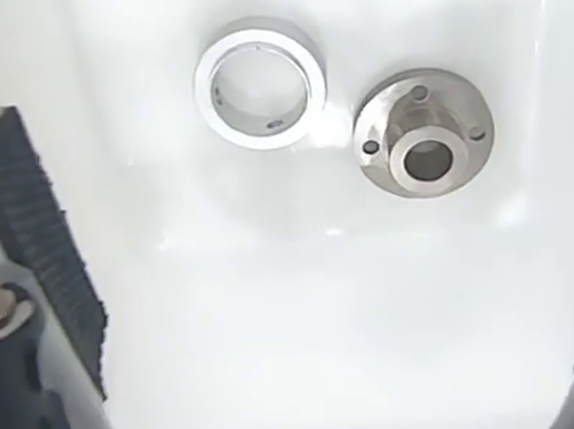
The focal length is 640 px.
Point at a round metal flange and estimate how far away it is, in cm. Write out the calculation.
Pixel: (426, 125)
Edge pixels: (357, 155), (489, 111)
Size in the image = √((489 - 357)² + (155 - 111)²) = 139 px
Physical size ≈ 5.4 cm
Depth = focal length · physical size / size in the image = 640 · 5.4 / 139 = 24.9 cm
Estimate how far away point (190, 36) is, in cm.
23.8
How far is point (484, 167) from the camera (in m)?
0.27
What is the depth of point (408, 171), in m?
0.24
